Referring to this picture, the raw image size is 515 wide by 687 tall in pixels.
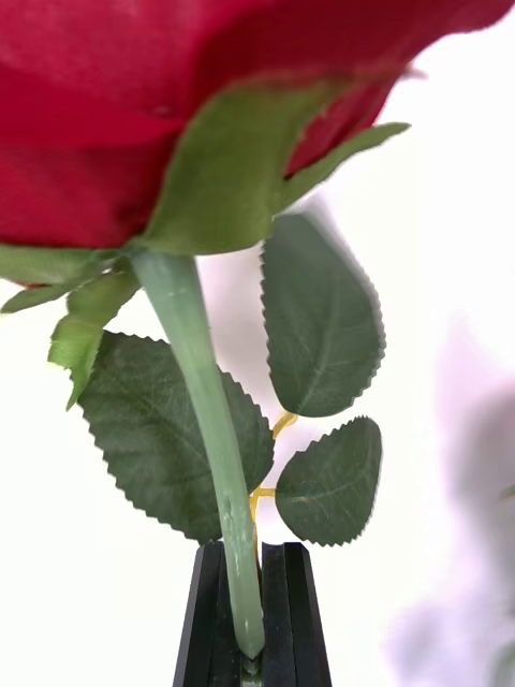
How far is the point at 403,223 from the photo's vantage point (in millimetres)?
154

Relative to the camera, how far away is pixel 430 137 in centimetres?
15.1

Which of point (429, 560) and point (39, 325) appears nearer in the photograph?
point (39, 325)

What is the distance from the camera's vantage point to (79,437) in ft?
0.503

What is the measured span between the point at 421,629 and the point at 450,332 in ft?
0.412

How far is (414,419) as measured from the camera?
0.163 metres

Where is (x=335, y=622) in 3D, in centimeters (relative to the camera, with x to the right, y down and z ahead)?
(3.3, 11.4, 17.1)

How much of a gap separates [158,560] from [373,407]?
0.335 ft

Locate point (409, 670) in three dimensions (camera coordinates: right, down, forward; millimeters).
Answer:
(65, 139, 176)

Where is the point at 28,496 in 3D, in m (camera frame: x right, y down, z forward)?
(-0.084, 0.057, 0.155)

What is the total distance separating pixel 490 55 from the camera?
0.490ft

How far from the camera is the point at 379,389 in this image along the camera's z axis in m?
0.160

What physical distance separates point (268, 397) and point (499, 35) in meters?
0.154

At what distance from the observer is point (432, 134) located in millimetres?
151

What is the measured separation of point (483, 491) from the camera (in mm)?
169

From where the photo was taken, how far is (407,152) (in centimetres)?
15.1

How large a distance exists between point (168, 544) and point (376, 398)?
9.7 cm

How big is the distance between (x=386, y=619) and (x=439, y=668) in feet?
0.112

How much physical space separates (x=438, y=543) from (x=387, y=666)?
58 mm
